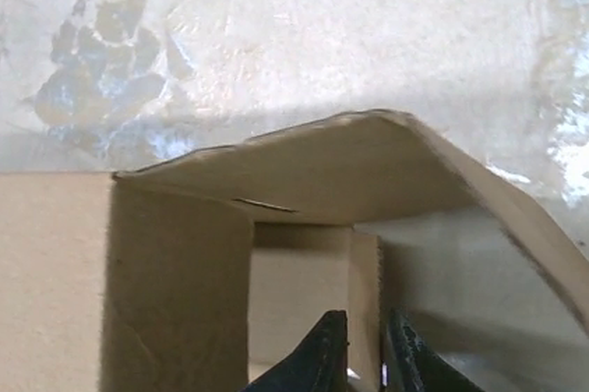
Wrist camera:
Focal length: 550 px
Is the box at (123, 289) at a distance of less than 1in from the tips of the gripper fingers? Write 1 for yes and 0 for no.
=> 0
